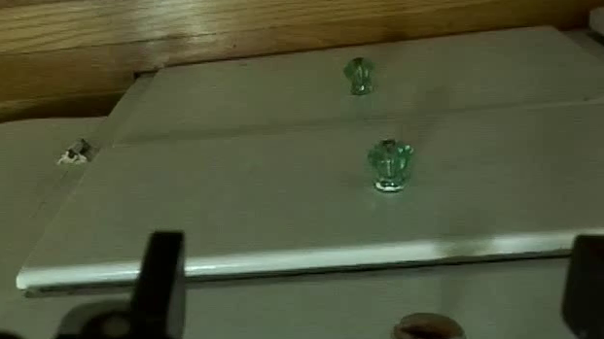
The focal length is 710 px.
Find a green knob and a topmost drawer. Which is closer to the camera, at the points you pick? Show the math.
Green knob: at (389, 152), depth ≈ 45.8 cm
Topmost drawer: at (506, 68), depth ≈ 67.3 cm
Comparison: 45.8 < 67.3
Closer to the camera: green knob
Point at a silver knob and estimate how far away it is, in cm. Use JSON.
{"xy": [428, 335], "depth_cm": 29.8}
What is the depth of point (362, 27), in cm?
84.3
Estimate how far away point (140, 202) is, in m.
0.50
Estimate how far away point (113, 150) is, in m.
0.61
